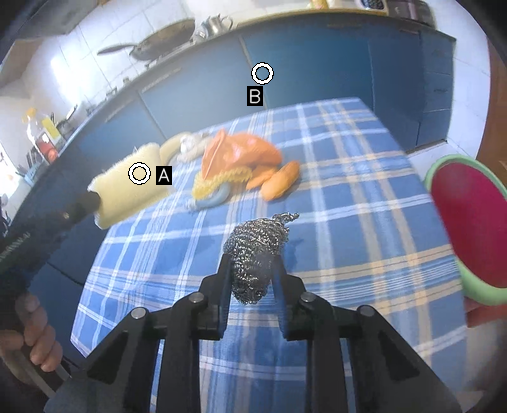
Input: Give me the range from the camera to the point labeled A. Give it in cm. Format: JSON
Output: {"answer_cm": 14.2}
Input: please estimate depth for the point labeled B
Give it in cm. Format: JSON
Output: {"answer_cm": 52.0}
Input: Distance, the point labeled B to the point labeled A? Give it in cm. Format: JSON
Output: {"answer_cm": 57.5}
